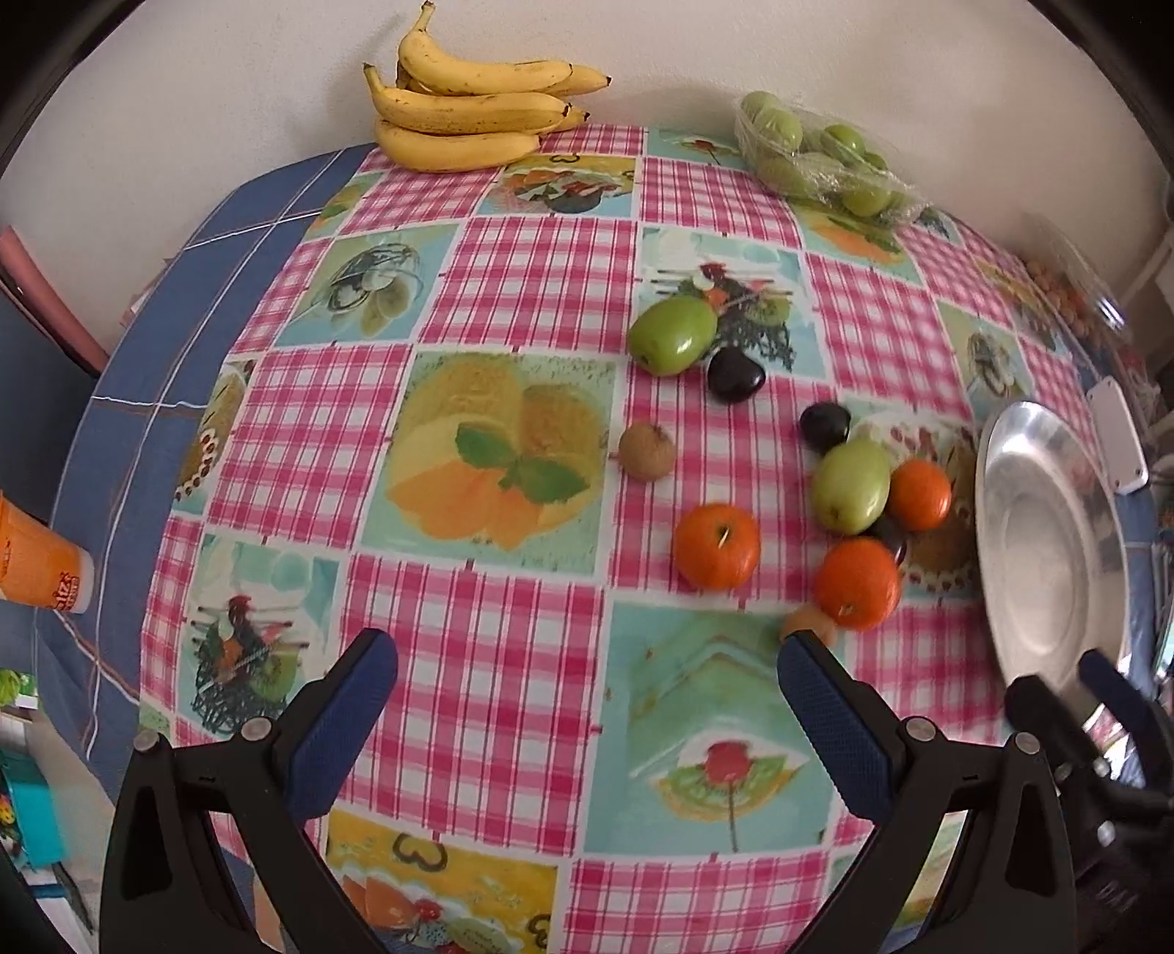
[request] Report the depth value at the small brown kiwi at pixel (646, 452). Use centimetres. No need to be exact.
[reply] About 19 cm
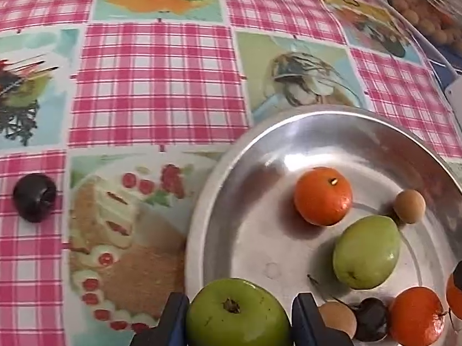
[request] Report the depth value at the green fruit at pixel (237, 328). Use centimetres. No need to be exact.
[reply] About 10 cm
